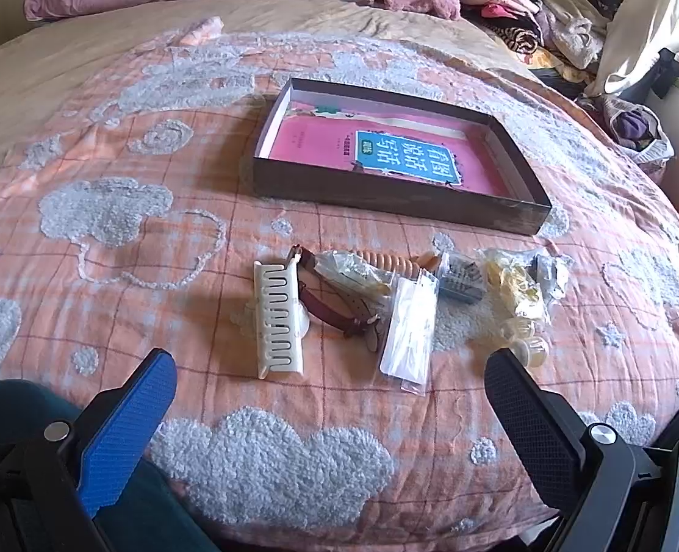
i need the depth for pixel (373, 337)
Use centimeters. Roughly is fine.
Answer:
26 centimeters
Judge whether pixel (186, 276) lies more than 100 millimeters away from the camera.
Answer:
yes
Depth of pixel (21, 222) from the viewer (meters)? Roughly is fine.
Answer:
0.27 meters
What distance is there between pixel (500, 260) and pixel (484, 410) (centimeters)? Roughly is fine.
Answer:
13 centimeters
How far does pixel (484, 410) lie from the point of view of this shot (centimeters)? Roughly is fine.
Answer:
24 centimeters
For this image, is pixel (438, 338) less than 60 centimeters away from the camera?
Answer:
yes
